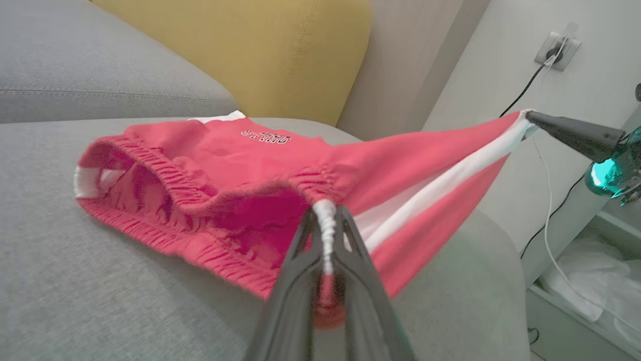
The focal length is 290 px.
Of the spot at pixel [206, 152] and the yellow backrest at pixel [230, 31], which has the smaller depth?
the spot at pixel [206, 152]
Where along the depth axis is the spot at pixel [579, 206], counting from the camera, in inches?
28.5 inches
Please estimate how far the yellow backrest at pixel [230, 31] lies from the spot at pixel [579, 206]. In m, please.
1.005 meters
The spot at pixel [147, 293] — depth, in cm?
14.6 centimeters
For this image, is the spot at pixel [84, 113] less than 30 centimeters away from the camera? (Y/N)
N
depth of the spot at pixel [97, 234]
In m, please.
0.166 meters
